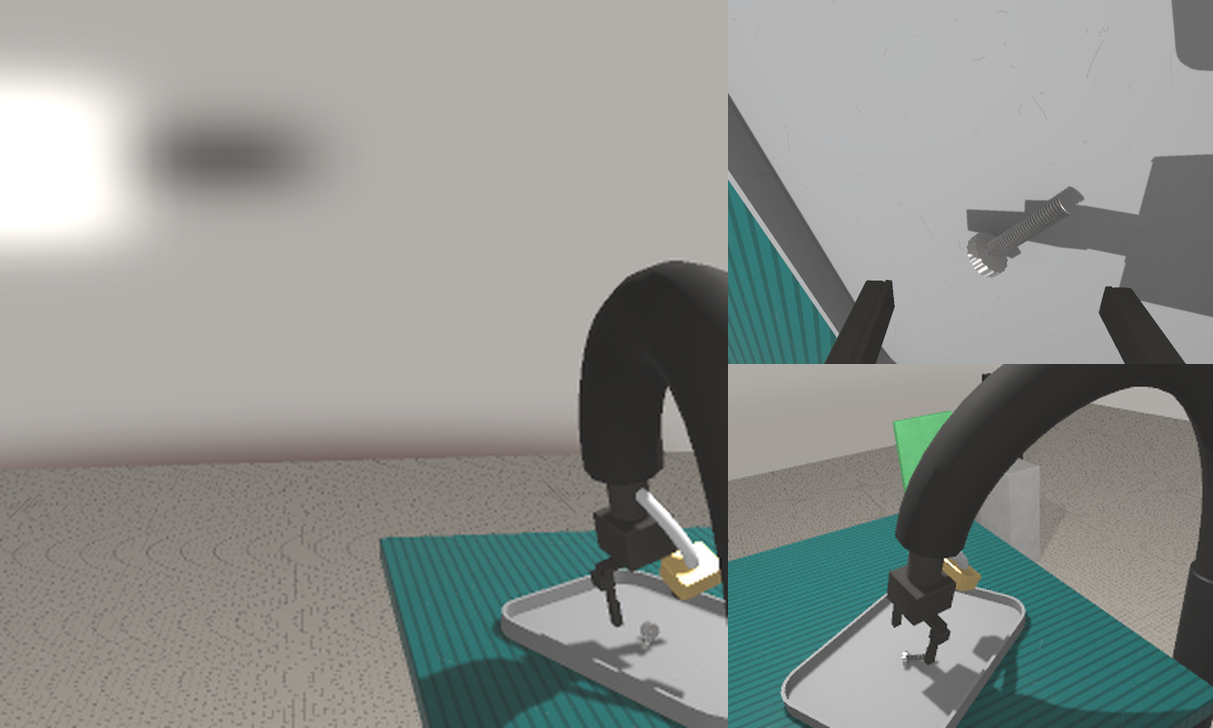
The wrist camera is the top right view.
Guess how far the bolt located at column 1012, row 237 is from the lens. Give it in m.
Approx. 0.109 meters
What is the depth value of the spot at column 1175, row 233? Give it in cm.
Approx. 10.2 centimeters
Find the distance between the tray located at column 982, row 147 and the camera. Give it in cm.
Approx. 10.9 centimeters
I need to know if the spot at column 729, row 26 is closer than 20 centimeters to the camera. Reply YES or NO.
YES
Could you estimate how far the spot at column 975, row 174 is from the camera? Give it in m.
Approx. 0.115 meters
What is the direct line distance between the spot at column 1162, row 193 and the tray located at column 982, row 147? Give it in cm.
Approx. 6.6 centimeters
